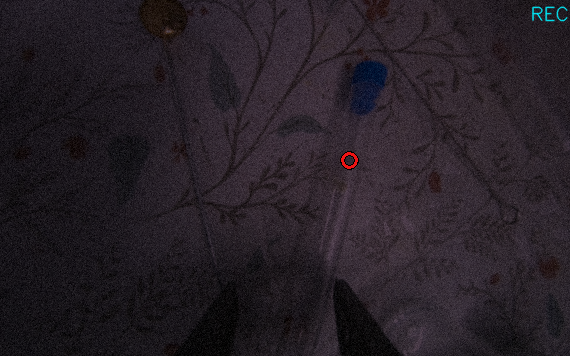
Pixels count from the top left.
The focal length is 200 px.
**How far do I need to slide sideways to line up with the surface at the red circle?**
Close to 3.5 centimetres right.

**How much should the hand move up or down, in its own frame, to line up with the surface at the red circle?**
Just 4.8 centimetres up.

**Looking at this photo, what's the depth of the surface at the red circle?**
I'd say 10.5 centimetres.

